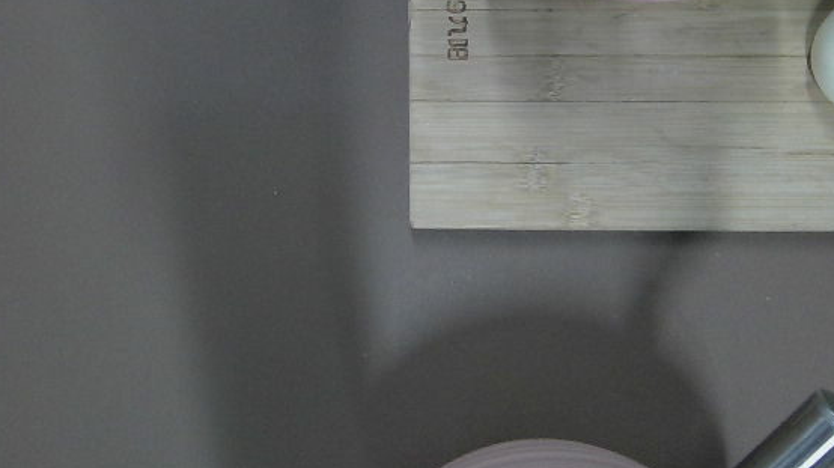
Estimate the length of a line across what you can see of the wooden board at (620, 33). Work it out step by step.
True span ≈ 19.4 cm
Opposite edges: (411, 32), (810, 34)
Span in the image = √((810 - 411)² + (34 - 32)²) = 399 px
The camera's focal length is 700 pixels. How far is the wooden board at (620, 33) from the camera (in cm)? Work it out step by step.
Distance = focal length × true span / span in the image = 700 × 19.4 / 399 = 34.0 cm
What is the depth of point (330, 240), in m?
0.36
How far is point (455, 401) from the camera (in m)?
0.36
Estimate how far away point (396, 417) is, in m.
0.37
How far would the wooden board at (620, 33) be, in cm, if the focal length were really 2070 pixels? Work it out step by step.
Distance = focal length × true span / span in the image = 2070 × 19.4 / 399 = 100.6 cm
